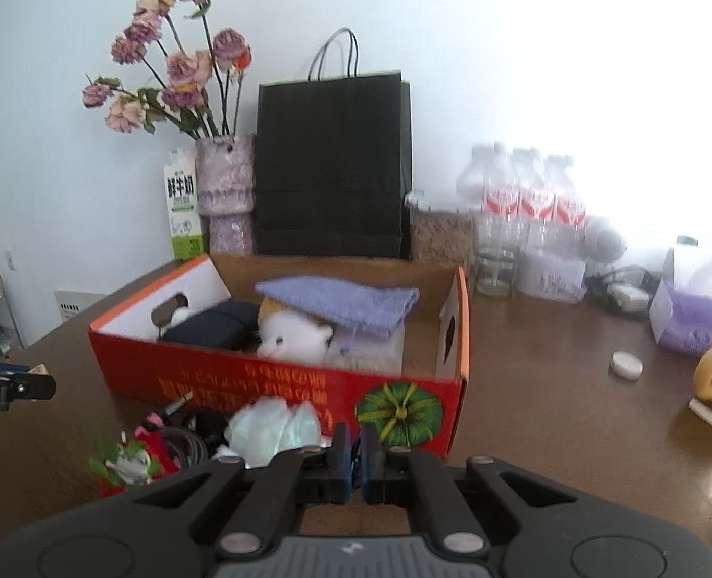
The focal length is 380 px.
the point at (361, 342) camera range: 31.6 centimeters
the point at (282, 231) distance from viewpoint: 64.7 centimeters
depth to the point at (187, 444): 21.8 centimeters
